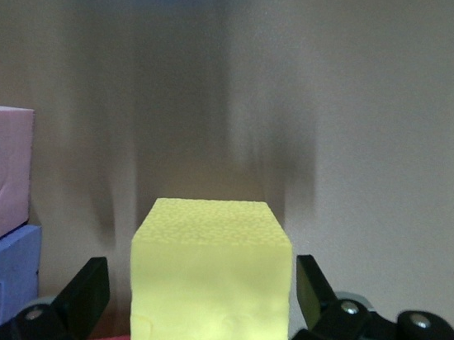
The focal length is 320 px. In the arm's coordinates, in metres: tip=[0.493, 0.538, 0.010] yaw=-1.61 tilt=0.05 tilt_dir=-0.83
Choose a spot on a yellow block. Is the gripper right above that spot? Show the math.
Yellow block: at (211, 261)
Where the gripper would land: (203, 259)
Gap right in the image ≈ 0.004 m
Gap up in the image ≈ 0.020 m
Image right, in the arm's axes = (cos(yaw), sin(yaw)) = (cos(-1.61), sin(-1.61)) = (-0.039, -0.999)
Image up, in the arm's axes = (-sin(yaw), cos(yaw)) = (0.999, -0.039)
Move = gap right × image right + gap up × image up = 0.004 × (-0.039, -0.999) + 0.020 × (0.999, -0.039) = (0.020, -0.005) m
New position = tip + move = (0.493, 0.538) + (0.020, -0.005) = (0.513, 0.533) m
Distance to move = √(0.020² + (-0.005)²) = 0.021 m
Lined up (within 0.02 m)? 0.021 ≥ 0.02, so no
